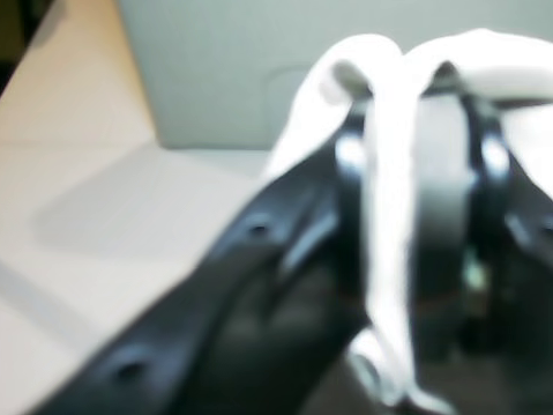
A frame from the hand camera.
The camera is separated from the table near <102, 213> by 0.559 metres.
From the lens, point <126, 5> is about 0.472 metres away.
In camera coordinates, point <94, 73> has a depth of 0.677 metres.
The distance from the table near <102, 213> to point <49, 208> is 0.045 metres.
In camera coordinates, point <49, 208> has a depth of 0.570 metres.
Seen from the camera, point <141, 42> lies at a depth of 0.492 metres.
